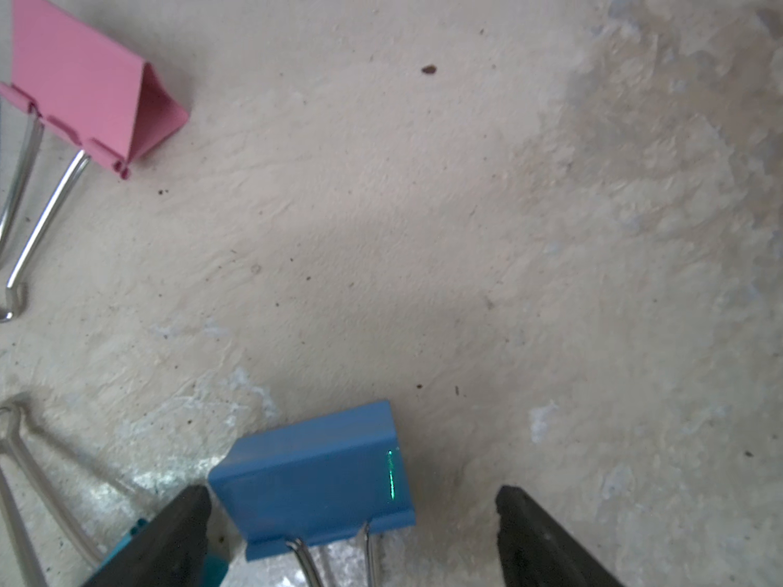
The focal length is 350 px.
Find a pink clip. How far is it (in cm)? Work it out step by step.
Position in the image: (92, 87)
Opposite edges: (52, 130), (113, 40)
Apparent span = √((113 − 52)² + (130 − 40)²) = 109 px
True span ≈ 3.5 cm
Distance = focal length × true span ÷ apparent span = 350 × 3.5 ÷ 109 = 11.2 cm
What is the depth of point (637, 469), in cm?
10.9
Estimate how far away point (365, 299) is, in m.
0.119
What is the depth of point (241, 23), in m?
0.129
